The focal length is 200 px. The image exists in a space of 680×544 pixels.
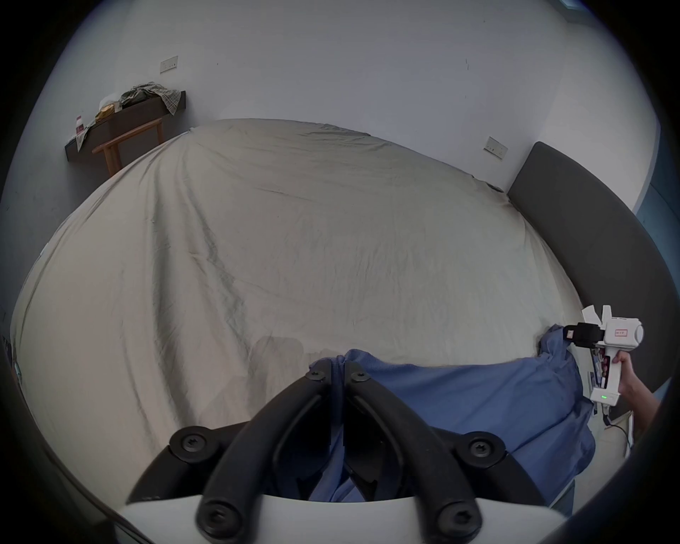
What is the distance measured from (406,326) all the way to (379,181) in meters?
0.42

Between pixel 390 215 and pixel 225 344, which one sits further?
pixel 390 215

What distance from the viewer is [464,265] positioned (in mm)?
353

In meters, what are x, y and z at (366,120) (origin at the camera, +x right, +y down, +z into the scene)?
(0.142, -0.831, 0.893)

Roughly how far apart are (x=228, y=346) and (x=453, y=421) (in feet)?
0.85

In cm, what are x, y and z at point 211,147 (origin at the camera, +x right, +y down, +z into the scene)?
(-44.7, -43.8, 51.8)

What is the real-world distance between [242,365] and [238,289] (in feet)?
0.30

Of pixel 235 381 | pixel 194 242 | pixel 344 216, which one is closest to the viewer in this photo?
pixel 235 381

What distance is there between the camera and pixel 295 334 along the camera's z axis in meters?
0.21

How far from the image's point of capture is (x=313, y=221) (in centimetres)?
33.7

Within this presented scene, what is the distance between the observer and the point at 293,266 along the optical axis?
0.869 feet

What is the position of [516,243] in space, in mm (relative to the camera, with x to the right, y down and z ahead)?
(611, -103, 521)

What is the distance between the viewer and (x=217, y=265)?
239 millimetres

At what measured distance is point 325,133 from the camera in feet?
2.59

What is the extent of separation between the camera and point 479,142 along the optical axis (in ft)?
2.79

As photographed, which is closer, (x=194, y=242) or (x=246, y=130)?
(x=194, y=242)

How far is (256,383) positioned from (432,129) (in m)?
1.30

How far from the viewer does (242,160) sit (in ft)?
1.52

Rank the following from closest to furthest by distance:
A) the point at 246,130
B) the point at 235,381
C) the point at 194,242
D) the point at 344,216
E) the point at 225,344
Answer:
1. the point at 235,381
2. the point at 225,344
3. the point at 194,242
4. the point at 344,216
5. the point at 246,130

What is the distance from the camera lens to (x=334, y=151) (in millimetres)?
622

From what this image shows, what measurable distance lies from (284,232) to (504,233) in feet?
2.29

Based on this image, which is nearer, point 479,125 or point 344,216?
point 344,216

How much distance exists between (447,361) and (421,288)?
114 mm
